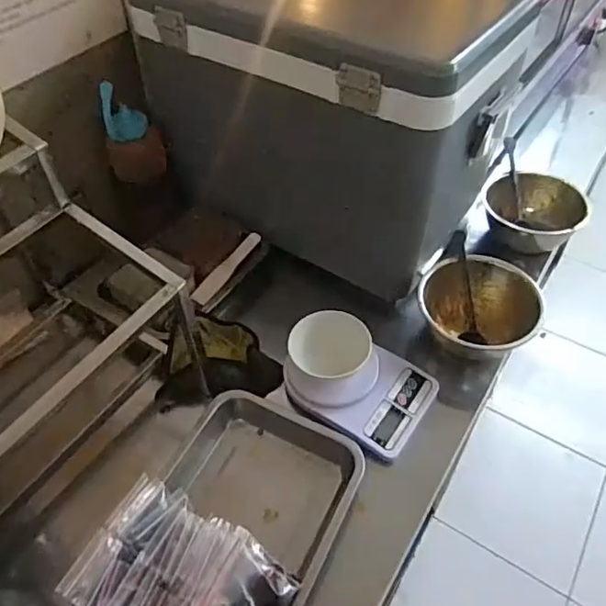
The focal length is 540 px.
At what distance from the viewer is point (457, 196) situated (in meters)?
0.767

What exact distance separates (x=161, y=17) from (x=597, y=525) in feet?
4.925

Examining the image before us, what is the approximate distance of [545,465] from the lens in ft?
4.772

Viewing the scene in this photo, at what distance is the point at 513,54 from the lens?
69.3cm

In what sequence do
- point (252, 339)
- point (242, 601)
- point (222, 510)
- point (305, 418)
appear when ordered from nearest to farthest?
point (242, 601) → point (222, 510) → point (305, 418) → point (252, 339)

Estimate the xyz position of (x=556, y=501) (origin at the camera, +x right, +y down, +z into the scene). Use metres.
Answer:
(0.671, 0.526, 1.421)

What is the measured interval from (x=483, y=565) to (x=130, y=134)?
131.5cm

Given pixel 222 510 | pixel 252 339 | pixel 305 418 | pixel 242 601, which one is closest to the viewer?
pixel 242 601

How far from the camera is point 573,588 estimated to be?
132.6cm

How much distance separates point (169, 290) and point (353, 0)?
0.662 m

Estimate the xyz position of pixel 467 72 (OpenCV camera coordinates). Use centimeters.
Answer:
(17.6, -24.5, 57.3)

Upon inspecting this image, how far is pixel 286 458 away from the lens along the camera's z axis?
680 millimetres

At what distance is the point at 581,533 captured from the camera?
138.5 centimetres

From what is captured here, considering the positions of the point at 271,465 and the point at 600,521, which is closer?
the point at 271,465

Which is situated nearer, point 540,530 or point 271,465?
point 271,465

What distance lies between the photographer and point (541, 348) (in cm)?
186.5

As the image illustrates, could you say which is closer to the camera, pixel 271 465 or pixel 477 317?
pixel 271 465

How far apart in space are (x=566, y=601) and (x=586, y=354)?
31.77 inches

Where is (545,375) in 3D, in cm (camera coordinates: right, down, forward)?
(84.0, 24.9, 185.8)

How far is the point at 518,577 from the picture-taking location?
135.3cm

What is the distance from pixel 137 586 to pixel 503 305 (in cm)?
59.5

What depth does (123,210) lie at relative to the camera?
2.929 feet

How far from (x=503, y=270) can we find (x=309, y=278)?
0.310 meters
